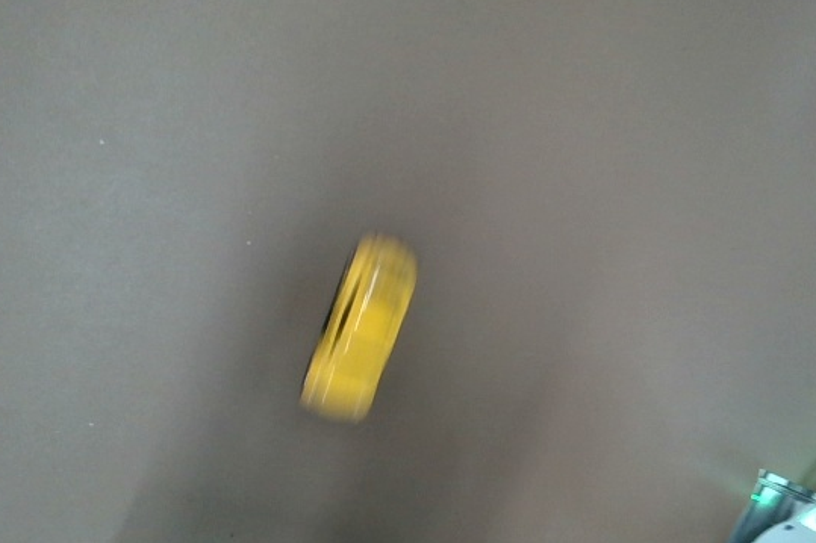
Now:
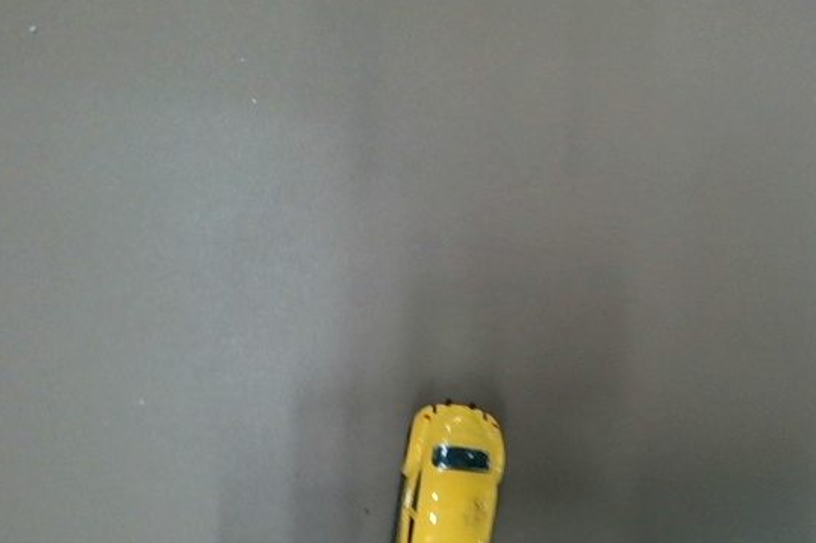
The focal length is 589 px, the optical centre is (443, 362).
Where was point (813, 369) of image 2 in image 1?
[548, 511]
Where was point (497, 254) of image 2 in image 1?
[378, 391]
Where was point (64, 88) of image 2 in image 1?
[108, 189]
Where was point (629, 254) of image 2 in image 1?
[461, 414]
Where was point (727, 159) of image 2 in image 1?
[541, 371]
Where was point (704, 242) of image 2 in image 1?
[510, 418]
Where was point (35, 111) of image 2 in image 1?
[80, 199]
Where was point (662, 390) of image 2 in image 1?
[453, 503]
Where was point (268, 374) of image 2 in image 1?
[194, 430]
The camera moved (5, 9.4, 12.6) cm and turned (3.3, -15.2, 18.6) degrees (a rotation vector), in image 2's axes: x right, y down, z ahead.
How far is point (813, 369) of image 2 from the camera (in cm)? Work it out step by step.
In image 1: (548, 511)
Lens distortion: small
Corrected for the turn = (548, 511) rotated by (-3.3, 15.2, -18.6) degrees = (777, 491)
Shift in y = 491 - 369 = 122 px
Pixels from centre = 491 - 362 = 129 px
Depth = (focal length * move down - pixels from centre * move ahead) / shift = (589 * 9.4 - 129 * 12.6) / 122 = (5536.6 - 1625.4) / 122 = 3911.2 / 122 = 32.1 cm
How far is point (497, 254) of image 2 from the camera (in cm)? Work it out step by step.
In image 1: (378, 391)
Lens distortion: small
Corrected for the turn = (378, 391) rotated by (-3.3, 15.2, -18.6) degrees = (551, 419)
Shift in y = 419 - 254 = 165 px
Pixels from centre = 419 - 362 = 57 px
Depth = (focal length * move down - pixels from centre * move ahead) / shift = (589 * 9.4 - 57 * 12.6) / 165 = (5536.6 - 718.2) / 165 = 4818.4 / 165 = 29.2 cm
